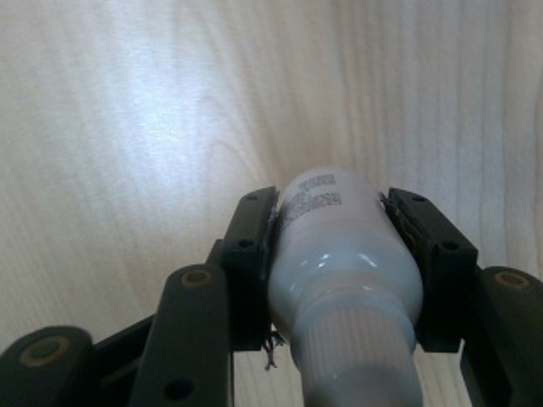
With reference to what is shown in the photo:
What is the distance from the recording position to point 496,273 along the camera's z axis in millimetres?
69

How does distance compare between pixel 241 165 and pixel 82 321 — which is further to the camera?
pixel 82 321

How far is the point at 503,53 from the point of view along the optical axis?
117mm

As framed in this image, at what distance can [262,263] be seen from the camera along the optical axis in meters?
0.075

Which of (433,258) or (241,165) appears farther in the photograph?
(241,165)

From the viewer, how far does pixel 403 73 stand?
120mm

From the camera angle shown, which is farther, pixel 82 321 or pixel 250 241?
pixel 82 321

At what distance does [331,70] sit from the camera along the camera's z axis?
0.119 meters

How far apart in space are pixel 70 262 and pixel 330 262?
11.4 centimetres

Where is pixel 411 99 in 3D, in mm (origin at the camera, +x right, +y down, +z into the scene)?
(48, -36, 122)

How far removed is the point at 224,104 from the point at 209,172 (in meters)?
0.024

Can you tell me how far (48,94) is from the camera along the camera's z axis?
0.122 metres

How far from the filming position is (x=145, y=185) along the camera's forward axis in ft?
0.435

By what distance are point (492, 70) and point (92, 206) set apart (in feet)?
0.481

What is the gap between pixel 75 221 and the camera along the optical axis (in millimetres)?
137

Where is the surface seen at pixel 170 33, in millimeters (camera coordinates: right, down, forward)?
(-31, -53, 116)

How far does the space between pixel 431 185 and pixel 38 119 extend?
137mm
